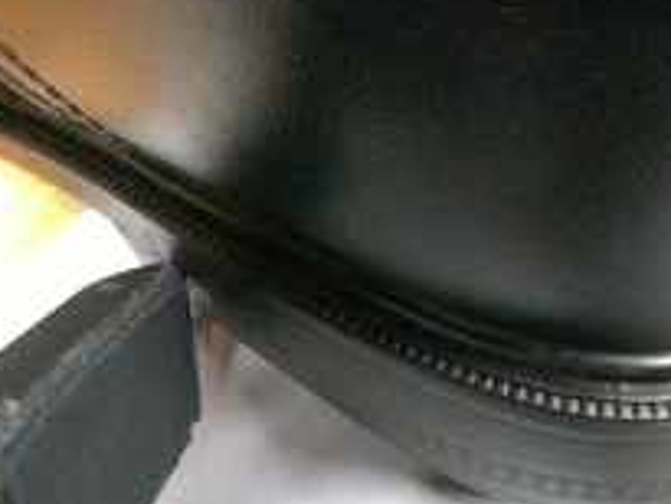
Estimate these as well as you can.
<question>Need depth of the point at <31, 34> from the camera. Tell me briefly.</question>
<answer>From where the picture was taken, the point at <31, 34> is about 0.084 m away.</answer>
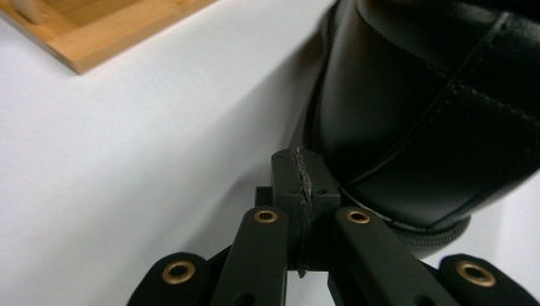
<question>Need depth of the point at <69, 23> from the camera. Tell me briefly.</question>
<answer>From where the picture was taken, the point at <69, 23> is about 0.161 m away.</answer>
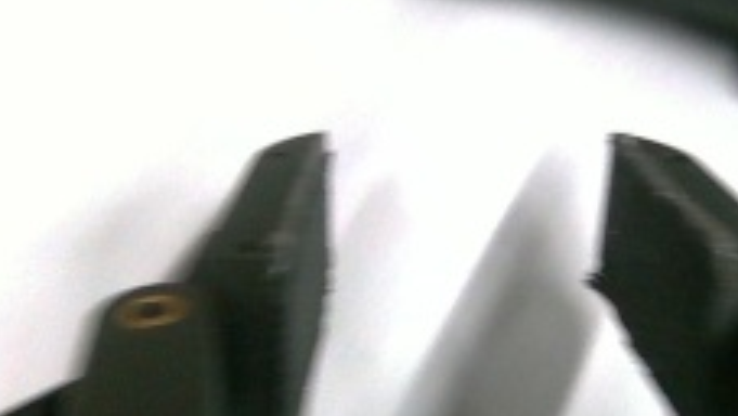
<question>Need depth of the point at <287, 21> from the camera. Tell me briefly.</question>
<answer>From where the picture was taken, the point at <287, 21> is about 0.132 m away.</answer>
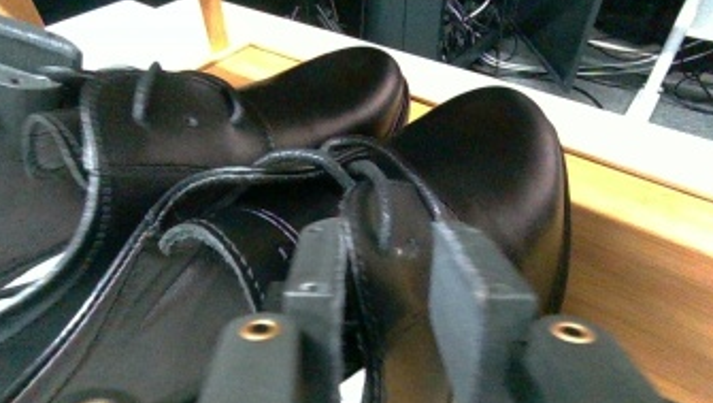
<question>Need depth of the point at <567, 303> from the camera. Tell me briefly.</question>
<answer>From where the picture was taken, the point at <567, 303> is about 0.207 m away.</answer>
